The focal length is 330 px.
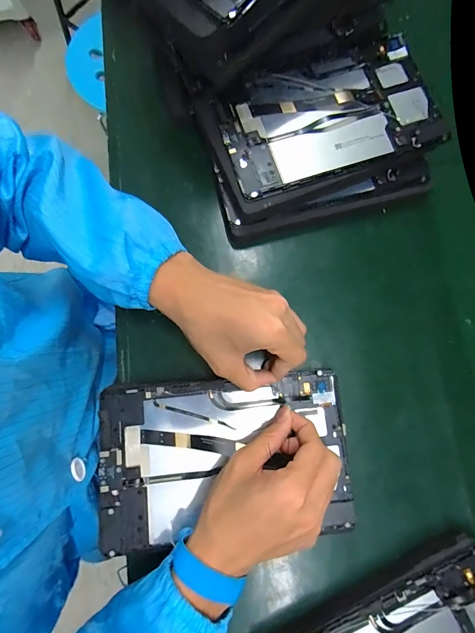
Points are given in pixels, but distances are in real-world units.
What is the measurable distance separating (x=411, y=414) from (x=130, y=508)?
0.30 metres

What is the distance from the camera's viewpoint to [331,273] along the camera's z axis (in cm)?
38.9

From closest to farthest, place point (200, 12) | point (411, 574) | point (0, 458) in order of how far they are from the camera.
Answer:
point (0, 458) < point (200, 12) < point (411, 574)

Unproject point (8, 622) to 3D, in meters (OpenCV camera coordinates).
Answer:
(-0.139, 0.186, 0.201)

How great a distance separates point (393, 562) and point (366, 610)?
49 millimetres

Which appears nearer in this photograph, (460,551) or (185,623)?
(185,623)

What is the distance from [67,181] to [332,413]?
13.07 inches

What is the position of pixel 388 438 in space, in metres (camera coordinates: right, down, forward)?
(0.160, 0.130, 0.351)

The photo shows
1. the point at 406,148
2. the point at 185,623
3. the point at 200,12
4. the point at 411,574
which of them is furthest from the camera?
the point at 406,148

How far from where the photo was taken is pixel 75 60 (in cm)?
81.5

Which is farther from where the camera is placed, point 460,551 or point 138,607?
point 460,551

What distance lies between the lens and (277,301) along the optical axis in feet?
0.93

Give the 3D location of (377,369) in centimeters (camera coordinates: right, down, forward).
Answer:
(15.6, 5.9, 36.8)

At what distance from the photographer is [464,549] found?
0.31 m

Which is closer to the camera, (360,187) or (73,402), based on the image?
(73,402)

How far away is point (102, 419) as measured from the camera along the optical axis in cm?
32.8

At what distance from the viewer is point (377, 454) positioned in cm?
35.1

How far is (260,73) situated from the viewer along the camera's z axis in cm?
35.9

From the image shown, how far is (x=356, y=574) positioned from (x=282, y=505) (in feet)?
0.50

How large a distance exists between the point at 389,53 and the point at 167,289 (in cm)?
38.3

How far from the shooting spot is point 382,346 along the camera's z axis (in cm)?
37.2

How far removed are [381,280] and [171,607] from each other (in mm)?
366

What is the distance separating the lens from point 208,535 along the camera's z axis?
26.6 centimetres
